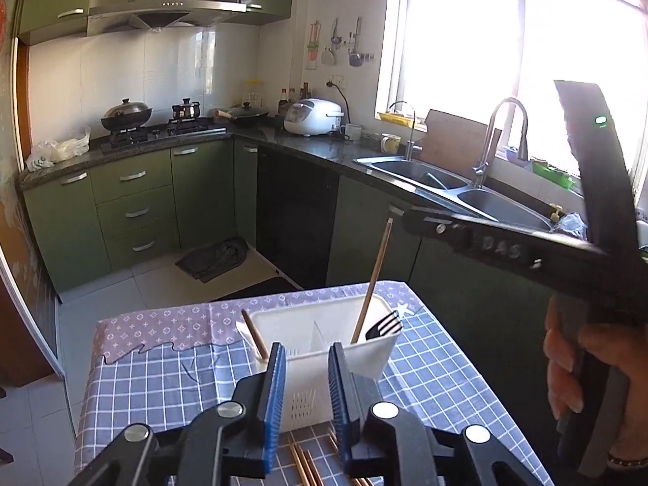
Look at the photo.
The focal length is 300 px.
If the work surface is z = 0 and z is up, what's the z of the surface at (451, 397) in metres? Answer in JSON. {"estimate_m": 0.000}
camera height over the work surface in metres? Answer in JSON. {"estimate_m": 0.354}
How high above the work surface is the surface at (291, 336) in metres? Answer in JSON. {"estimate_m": 0.125}
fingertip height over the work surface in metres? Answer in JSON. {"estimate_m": 0.249}
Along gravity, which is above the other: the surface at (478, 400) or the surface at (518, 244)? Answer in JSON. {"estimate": "surface at (518, 244)"}
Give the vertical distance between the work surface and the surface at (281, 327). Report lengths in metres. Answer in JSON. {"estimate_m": 0.138}
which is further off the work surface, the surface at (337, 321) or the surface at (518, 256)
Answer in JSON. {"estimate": "surface at (518, 256)"}
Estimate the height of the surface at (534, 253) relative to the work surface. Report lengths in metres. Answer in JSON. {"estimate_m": 0.312}
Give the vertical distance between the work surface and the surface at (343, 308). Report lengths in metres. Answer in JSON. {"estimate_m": 0.147}
